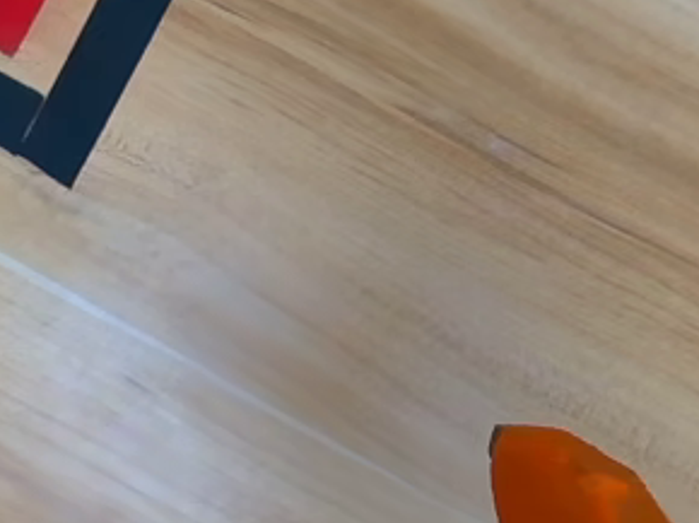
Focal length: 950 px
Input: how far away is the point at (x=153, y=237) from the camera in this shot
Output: about 28.9 centimetres
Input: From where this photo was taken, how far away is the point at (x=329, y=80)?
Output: about 29.3 centimetres
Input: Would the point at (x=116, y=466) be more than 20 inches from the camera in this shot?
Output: nope
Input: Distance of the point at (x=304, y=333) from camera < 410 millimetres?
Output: yep
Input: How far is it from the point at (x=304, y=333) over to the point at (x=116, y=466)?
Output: about 7.3 centimetres
